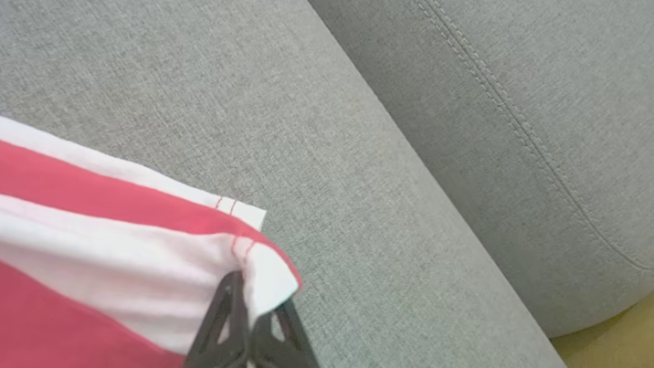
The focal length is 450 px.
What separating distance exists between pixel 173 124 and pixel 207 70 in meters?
0.03

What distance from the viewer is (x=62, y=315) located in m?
0.12

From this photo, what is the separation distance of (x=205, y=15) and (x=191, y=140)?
65 mm

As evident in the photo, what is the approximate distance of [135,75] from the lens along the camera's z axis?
0.561ft

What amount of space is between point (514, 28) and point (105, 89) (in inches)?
11.73

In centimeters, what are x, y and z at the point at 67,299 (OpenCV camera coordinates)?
(-7.6, 3.4, 12.0)

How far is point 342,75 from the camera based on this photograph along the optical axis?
24.0cm

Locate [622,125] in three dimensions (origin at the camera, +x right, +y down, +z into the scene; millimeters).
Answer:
(213, -40, 374)

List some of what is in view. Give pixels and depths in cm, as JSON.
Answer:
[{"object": "grey backrest", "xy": [574, 67], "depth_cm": 36.8}]

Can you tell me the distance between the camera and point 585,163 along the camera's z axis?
14.11 inches

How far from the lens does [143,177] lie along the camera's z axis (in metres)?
0.15

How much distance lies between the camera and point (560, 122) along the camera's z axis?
14.05 inches

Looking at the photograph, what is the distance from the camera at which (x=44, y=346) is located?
0.375 ft

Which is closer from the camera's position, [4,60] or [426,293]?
[4,60]

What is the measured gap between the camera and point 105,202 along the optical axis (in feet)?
0.42

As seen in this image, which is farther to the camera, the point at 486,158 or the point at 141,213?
the point at 486,158

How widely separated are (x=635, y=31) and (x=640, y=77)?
4.0 cm

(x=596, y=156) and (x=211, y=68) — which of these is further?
(x=596, y=156)
